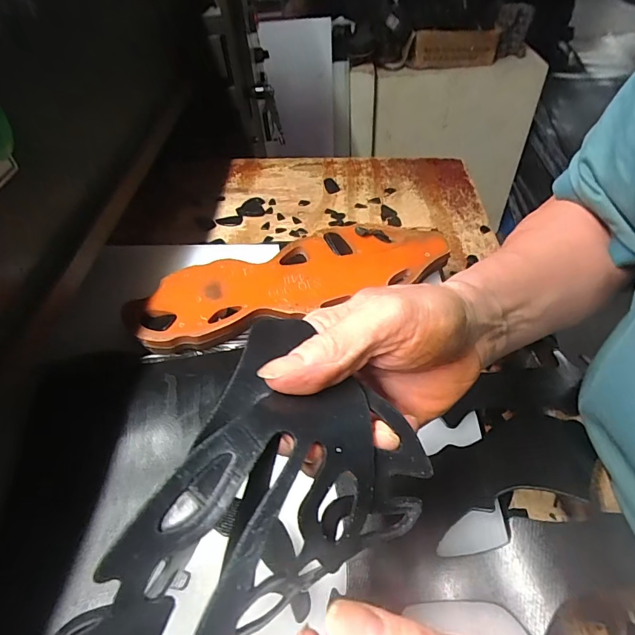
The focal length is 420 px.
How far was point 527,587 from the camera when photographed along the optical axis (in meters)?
0.239

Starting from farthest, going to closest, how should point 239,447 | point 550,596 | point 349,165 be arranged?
point 349,165 → point 550,596 → point 239,447

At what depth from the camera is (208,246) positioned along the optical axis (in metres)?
0.516

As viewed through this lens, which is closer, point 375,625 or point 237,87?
point 375,625

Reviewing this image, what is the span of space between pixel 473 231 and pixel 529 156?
55.50 inches

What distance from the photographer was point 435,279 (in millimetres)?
455

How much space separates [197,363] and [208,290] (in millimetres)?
76

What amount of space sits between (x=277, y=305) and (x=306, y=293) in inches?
1.23

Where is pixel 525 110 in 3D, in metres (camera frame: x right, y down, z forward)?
(0.768, -0.766, 1.564)

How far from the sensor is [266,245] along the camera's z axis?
0.513 m

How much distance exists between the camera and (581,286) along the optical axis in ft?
0.975

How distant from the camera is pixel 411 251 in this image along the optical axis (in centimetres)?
43.9

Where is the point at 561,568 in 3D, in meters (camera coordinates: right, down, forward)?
(0.137, 0.141, 0.238)

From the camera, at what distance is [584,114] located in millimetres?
1635

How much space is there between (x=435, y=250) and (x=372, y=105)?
125.9cm

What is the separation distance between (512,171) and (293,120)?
92.4cm

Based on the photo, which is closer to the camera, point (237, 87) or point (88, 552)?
point (88, 552)

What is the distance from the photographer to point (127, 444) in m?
0.335

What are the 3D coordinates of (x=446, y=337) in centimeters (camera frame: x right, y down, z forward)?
(6.0, 0.9, 19.7)

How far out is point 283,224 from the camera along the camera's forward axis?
58.3cm

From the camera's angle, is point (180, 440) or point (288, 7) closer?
point (180, 440)

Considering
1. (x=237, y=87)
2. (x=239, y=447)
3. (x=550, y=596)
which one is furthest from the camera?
(x=237, y=87)

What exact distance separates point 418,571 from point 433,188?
1.702 ft
